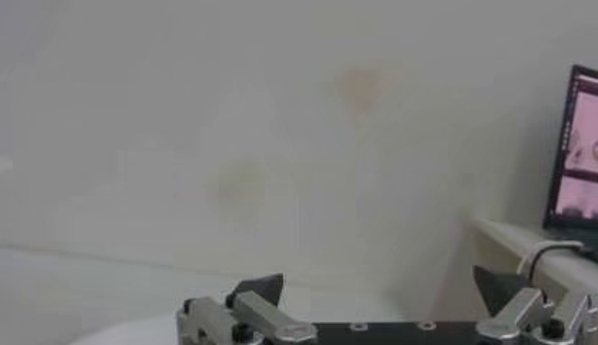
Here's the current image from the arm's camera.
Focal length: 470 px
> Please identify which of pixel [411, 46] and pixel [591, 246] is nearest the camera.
pixel [591, 246]
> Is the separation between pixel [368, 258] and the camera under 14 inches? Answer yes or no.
no
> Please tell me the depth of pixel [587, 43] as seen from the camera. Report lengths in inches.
roughly 28.4 inches
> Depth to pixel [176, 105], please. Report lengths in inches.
roughly 27.8 inches
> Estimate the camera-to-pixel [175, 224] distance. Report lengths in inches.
roughly 28.7 inches
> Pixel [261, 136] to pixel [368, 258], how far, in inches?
roughly 10.1 inches
